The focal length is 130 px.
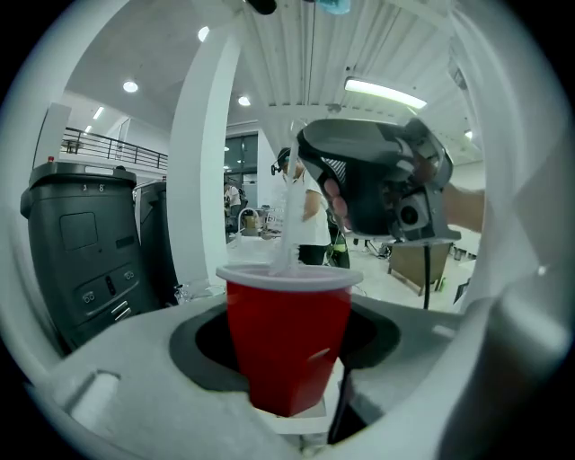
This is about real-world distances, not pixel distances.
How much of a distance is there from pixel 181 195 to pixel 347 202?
2.340ft

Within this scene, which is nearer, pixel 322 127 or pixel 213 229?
pixel 322 127

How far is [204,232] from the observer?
1.881ft

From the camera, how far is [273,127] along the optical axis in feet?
7.36

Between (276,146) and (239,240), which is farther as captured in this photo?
(276,146)

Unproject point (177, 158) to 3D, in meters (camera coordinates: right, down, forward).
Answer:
(-0.545, -0.341, 0.511)

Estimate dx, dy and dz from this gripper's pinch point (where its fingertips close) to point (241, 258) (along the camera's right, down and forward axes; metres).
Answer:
(-0.330, 0.153, 0.772)

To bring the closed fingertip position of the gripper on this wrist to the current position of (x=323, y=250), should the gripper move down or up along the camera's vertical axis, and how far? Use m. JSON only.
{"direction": "down", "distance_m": 0.116}

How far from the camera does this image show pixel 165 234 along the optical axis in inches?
28.42

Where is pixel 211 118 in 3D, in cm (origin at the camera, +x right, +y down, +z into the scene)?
(-38.5, -55.1, 51.3)

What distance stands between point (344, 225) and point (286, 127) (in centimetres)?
313.1

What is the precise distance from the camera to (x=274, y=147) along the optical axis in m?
3.09

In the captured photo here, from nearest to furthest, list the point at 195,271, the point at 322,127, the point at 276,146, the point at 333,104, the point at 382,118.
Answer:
the point at 322,127, the point at 195,271, the point at 333,104, the point at 382,118, the point at 276,146

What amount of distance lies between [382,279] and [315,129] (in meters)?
2.61

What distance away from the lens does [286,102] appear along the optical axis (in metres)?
1.74

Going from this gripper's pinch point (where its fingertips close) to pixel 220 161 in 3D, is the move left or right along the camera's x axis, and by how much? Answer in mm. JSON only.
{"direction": "left", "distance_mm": 386}

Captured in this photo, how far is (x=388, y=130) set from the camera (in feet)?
0.26

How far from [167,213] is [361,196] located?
2.704 feet

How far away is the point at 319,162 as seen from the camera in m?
0.10

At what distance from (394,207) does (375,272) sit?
270.1 centimetres

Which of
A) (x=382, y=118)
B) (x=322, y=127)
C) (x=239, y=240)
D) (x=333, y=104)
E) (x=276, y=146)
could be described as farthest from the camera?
(x=276, y=146)

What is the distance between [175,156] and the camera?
0.51m

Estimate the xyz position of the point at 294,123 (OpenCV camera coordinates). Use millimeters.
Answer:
(109, -2069, 2293)

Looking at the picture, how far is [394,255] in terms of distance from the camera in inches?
79.06

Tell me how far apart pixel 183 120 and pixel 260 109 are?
1714 millimetres

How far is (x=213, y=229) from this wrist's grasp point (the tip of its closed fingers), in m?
0.67

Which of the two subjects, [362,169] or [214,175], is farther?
[214,175]
